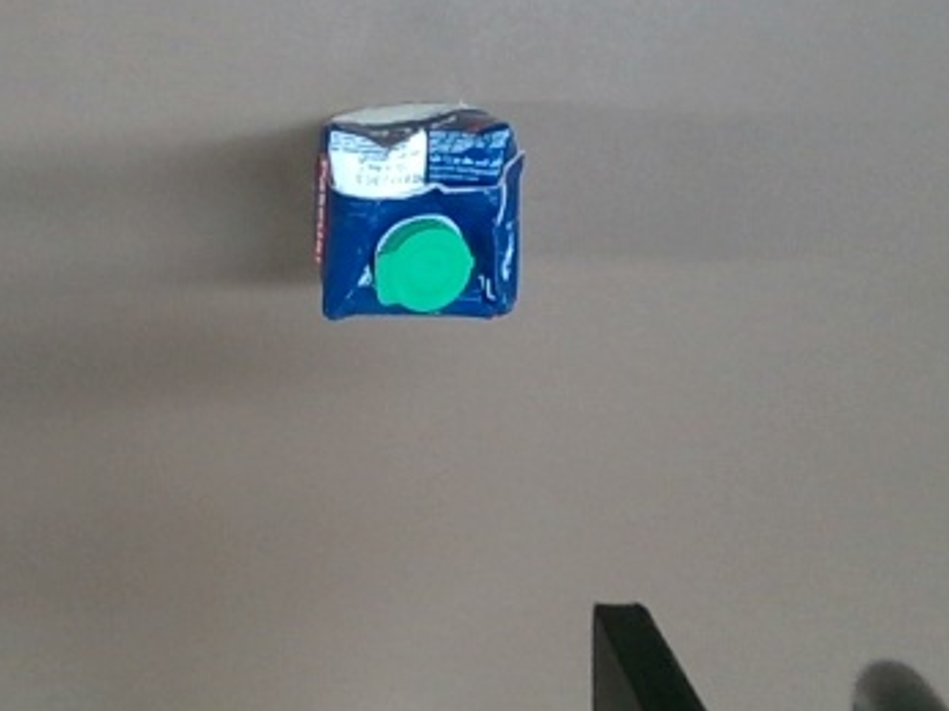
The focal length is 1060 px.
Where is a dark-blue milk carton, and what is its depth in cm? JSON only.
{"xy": [419, 179], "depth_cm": 36.0}
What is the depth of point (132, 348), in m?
0.577
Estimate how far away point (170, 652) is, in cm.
61.2
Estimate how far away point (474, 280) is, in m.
0.377
